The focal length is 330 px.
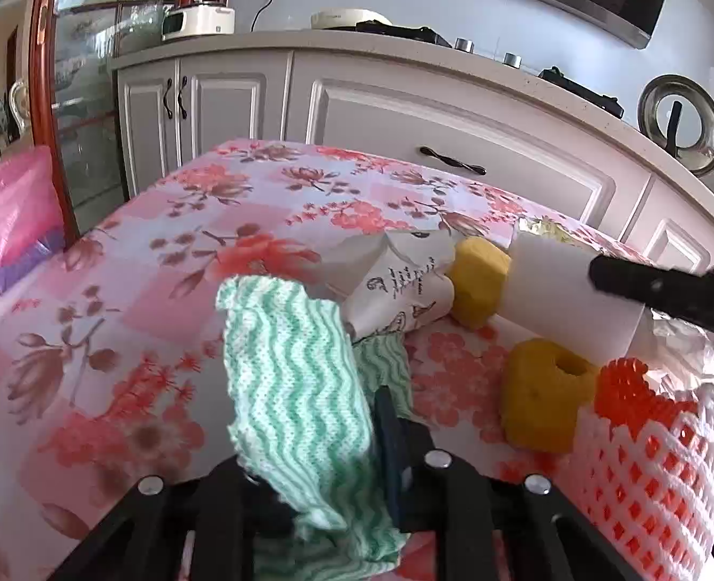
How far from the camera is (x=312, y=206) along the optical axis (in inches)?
11.37

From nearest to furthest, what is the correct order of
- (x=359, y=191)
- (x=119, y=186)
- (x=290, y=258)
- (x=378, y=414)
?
(x=378, y=414)
(x=290, y=258)
(x=359, y=191)
(x=119, y=186)

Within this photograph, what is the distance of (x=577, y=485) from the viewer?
8.9 cm

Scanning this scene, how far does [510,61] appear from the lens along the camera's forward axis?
18.43 inches

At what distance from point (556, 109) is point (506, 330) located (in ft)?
1.517

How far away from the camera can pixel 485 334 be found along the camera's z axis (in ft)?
0.633

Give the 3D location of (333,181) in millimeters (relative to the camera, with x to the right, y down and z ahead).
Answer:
(-25, -118, 344)

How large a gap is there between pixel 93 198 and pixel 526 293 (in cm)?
150.6

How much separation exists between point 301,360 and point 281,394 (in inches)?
0.42

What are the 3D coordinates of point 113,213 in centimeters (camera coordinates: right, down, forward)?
(-22.7, -7.8, 24.3)

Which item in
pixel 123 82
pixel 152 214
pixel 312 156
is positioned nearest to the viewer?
pixel 152 214

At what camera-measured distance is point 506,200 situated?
1.371ft

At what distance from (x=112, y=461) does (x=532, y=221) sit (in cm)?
32.5

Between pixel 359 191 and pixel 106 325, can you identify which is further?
pixel 359 191

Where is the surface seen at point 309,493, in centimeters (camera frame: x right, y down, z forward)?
(-1.2, 5.2, 7.3)

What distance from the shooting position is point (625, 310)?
12.2cm

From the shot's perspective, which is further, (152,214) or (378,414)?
(152,214)

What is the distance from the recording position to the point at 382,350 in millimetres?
146

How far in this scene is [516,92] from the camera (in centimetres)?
43.4

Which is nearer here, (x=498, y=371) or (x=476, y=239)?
(x=498, y=371)

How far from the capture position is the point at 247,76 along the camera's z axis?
60.8 cm

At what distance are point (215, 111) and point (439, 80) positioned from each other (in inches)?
21.37

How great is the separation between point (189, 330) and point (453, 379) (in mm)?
142
